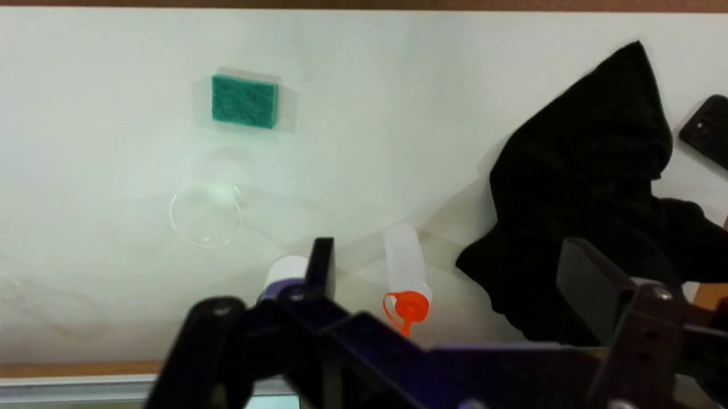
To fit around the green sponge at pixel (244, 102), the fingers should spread 2.4 inches.
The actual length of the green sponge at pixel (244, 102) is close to 3.4 inches.
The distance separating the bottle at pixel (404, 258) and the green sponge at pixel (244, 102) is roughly 11.8 inches.
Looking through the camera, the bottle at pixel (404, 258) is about 22.3 inches away.
